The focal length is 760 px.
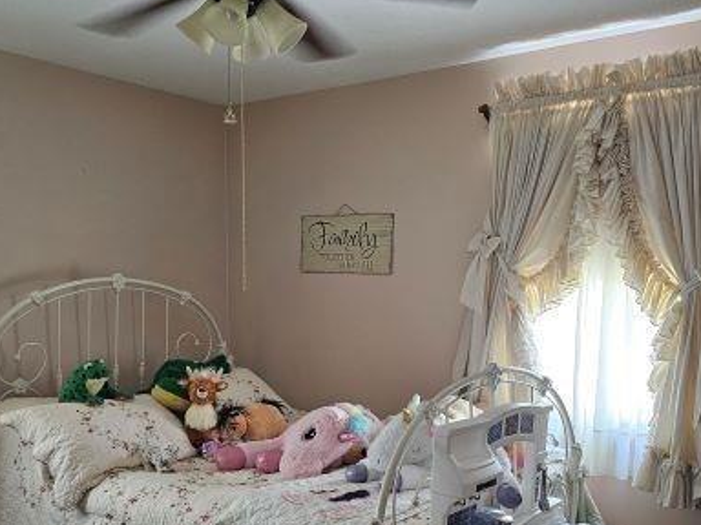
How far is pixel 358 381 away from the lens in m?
4.07

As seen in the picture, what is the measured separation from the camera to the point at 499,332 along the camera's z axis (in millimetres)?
3443

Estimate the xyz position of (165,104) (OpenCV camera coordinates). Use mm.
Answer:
(-1023, -870, 4216)

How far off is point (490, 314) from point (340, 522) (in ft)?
4.82

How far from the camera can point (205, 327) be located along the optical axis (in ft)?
14.5

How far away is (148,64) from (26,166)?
763 mm

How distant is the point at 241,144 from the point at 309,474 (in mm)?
2249

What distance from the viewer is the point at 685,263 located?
9.80 ft

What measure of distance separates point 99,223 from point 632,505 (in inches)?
112

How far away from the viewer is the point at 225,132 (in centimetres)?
458

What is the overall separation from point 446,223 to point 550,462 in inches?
51.2

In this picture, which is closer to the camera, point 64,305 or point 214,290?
point 64,305

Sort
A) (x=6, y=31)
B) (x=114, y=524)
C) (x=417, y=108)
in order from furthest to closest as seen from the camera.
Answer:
(x=417, y=108) → (x=6, y=31) → (x=114, y=524)

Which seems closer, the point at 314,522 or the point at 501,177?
the point at 314,522

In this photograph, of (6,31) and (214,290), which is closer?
(6,31)

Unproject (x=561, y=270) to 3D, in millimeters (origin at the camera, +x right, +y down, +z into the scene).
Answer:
(914, 37, 3322)

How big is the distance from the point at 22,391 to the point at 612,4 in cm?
301

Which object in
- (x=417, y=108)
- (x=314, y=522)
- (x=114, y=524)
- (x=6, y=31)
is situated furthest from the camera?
(x=417, y=108)

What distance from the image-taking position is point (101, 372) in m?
3.38

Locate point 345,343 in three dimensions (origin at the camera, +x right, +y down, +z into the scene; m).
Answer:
(-0.03, 0.44, 4.12)

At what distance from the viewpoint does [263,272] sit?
14.7 feet

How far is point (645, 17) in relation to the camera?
120 inches

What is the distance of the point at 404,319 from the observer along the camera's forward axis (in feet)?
12.8
